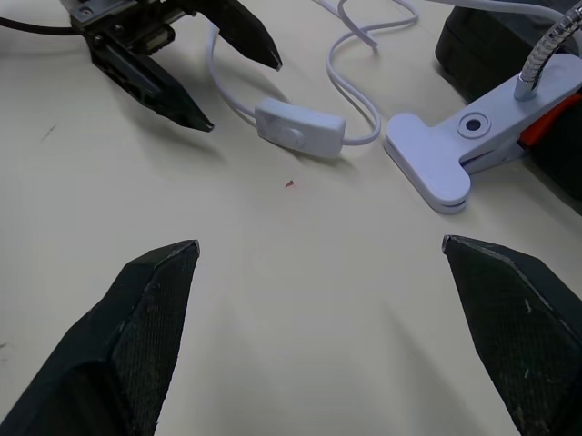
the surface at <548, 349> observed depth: 2.4 in
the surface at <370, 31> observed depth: 13.3 in
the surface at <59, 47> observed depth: 10.5 in
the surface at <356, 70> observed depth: 11.7 in
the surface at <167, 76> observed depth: 7.9 in
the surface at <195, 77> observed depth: 10.5 in
